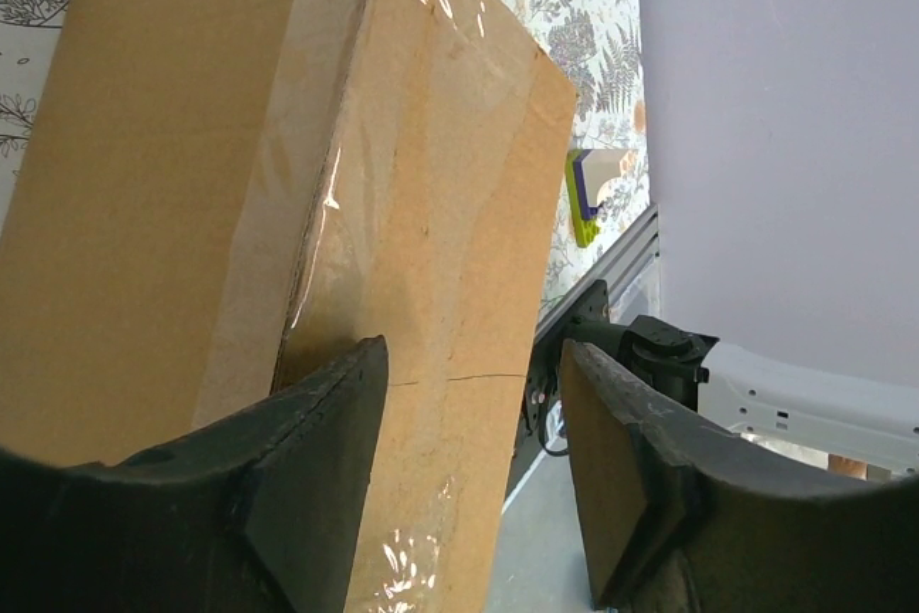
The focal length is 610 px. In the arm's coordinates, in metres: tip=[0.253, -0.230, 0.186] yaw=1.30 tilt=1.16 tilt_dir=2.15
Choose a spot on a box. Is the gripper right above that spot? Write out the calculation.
Box: pixel (288, 186)
Spot straight below the gripper: (398, 344)
Offset right in the picture ~ -0.027 m
Offset up in the picture ~ 0.040 m
Picture right, in the arm's axes = (cos(yaw), sin(yaw)) = (cos(1.30), sin(1.30)) = (0.267, 0.964)
Picture up, in the arm's axes = (-sin(yaw), cos(yaw)) = (-0.964, 0.267)
Move = offset right * picture right + offset up * picture up = -0.027 * (0.267, 0.964) + 0.040 * (-0.964, 0.267) = (-0.046, -0.015) m
Goal = tip + move = (0.253, -0.230) + (-0.046, -0.015) = (0.207, -0.245) m
Length of the move = sqrt((-0.046)**2 + (-0.015)**2) = 0.048 m
Lined up (within 0.02 m)? 0.048 >= 0.02, so no
